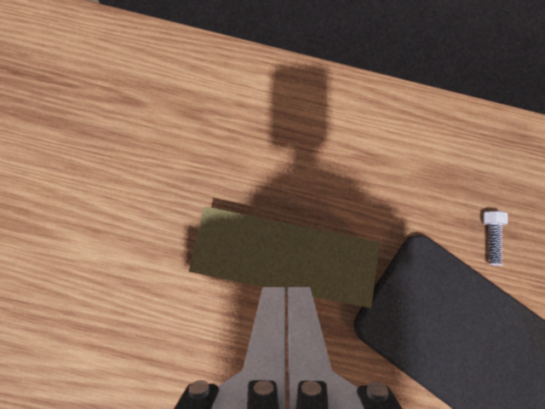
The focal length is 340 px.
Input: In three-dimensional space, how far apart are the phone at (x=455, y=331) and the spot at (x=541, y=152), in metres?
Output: I'd say 0.143m.
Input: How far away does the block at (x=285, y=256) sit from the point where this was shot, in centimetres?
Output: 19.2cm, roughly.
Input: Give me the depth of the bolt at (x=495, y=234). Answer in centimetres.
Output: Approximately 21.7cm.
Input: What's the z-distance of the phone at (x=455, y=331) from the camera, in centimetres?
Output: That's 20.5cm.
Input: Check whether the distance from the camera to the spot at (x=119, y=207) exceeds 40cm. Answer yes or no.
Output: no
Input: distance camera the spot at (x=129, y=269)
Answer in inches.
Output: About 8.2in.
